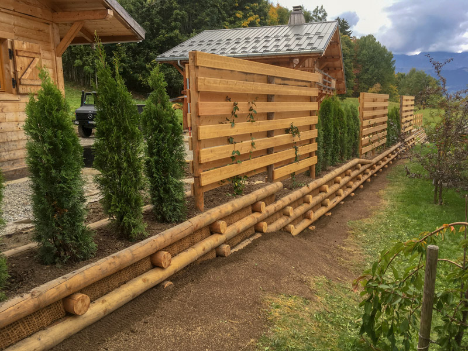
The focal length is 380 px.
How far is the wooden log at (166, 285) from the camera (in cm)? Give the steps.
Edges: (162, 286), (172, 282)
Actual size ≈ 11.4 cm
Size in pixels = sqrt((172 - 162)^2 + (286 - 282)^2) = 11 px
Depth = focal length * actual size / size in pixels = 380 * 11.4 / 11 = 393.8 cm
